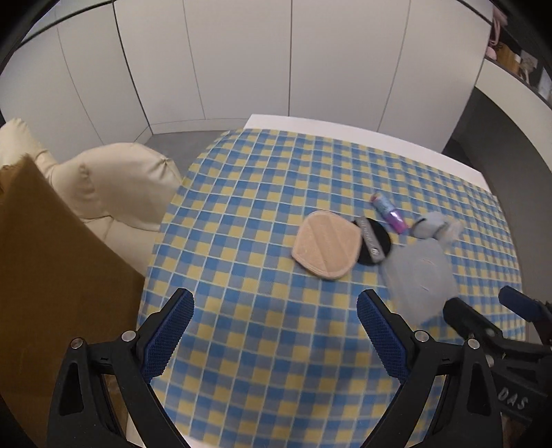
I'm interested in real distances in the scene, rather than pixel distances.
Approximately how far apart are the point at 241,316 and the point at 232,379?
2.38 inches

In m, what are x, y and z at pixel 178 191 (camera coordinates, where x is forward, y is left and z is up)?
(0.249, 0.123, 0.055)

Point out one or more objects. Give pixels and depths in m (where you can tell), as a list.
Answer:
- open brown cardboard box [59, 276]
- peach teardrop-shaped makeup sponge [326, 245]: 0.195 m
- silver band [374, 241]
- cream padded chair [121, 186]: 0.228 m

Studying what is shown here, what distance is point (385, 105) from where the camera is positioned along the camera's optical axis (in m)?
0.787

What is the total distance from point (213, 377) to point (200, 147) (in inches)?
43.86

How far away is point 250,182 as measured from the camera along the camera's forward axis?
26.5cm

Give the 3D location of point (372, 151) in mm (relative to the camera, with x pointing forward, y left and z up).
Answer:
(304, -161, 135)

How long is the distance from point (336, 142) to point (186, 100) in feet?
3.396

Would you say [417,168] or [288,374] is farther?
[417,168]

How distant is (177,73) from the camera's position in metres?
0.776

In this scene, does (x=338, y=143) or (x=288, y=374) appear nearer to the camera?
(x=288, y=374)

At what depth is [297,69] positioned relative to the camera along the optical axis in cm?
73.2

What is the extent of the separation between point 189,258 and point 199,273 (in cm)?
2.2

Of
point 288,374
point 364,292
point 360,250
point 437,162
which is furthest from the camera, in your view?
point 437,162

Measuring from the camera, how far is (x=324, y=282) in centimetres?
20.0

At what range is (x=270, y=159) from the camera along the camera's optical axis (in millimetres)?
286

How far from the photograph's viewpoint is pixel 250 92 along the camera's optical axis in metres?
0.873

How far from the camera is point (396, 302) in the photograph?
7.28 inches
